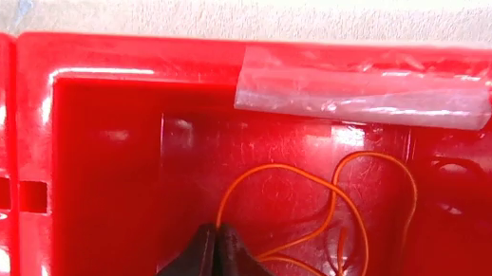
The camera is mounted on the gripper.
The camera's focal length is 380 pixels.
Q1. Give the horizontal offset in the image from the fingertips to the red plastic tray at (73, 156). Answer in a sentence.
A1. To line the gripper up with the red plastic tray at (73, 156), it needs to move 1.3 in left.

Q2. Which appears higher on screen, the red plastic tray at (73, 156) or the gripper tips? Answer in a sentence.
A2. The red plastic tray at (73, 156) is higher in the image.

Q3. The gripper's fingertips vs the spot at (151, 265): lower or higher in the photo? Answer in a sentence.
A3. In the photo, the gripper's fingertips appear higher than the spot at (151, 265).

